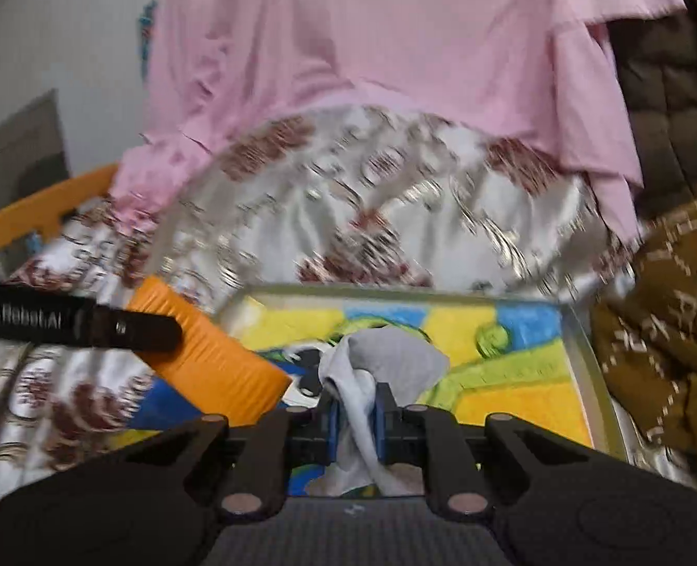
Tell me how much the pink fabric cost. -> Can't tell from the photo.
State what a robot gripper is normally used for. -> It is normally used for grasping and holding objects.
Work out whether the surface at column 461, row 281 or the surface at column 676, row 391 is the more distant one. -> surface at column 461, row 281
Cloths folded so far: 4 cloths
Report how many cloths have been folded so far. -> 4 cloths have been folded so far.
From where this photo was taken, how far away is the grey-white cloth at column 381, row 359 (millimeters)? Digits only. -> 153
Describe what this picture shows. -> A dark gripper holds a crumpled grey-white cloth in front of a colourful painted panel, with an orange object on the left and floral and pink fabrics behind.
